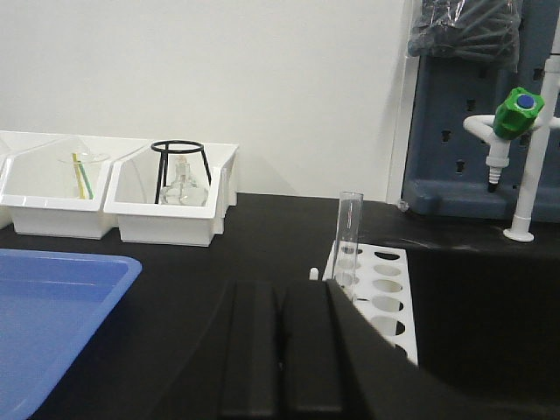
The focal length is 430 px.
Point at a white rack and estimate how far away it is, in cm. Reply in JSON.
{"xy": [381, 290], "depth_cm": 35.6}
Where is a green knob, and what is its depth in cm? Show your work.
Location: (518, 108)
Edge pixels: (503, 139), (528, 91)
Apparent size = √((528 − 503)² + (139 − 91)²) = 54 px
Physical size ≈ 5.8 cm
Distance from the camera = focal length × physical size / apparent size = 430 × 5.8 / 54 = 46.2 cm
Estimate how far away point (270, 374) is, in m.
0.08
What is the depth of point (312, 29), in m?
0.78
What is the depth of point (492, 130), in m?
0.53
